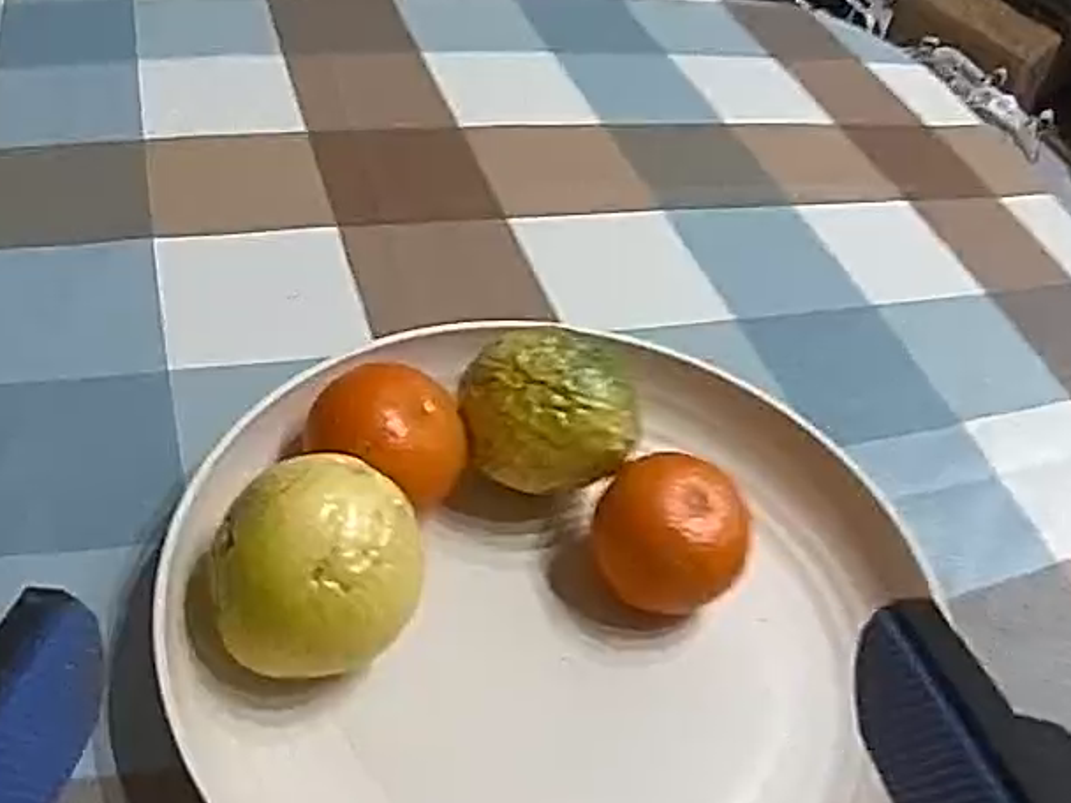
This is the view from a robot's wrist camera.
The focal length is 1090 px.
1. Someone wants to drag the yellow citrus to the green bumpy fruit at [552, 412]. Do they drag it right or left in the picture?
right
2. Given the yellow citrus, is the green bumpy fruit at [552, 412] down or up from it in the picture?
up
3. Is the green bumpy fruit at [552, 412] thinner than 20 mm in width? Write 1 for yes and 0 for no.
0
